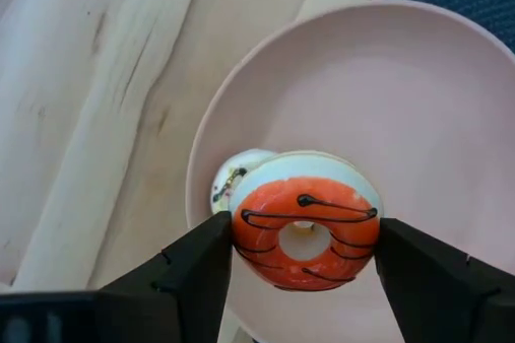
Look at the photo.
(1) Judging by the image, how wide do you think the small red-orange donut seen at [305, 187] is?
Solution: Edge to edge, the small red-orange donut seen at [305, 187] spans 4.0 cm.
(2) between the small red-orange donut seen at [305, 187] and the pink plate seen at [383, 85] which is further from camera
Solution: As for the small red-orange donut seen at [305, 187] and the pink plate seen at [383, 85], the farther away is the pink plate.
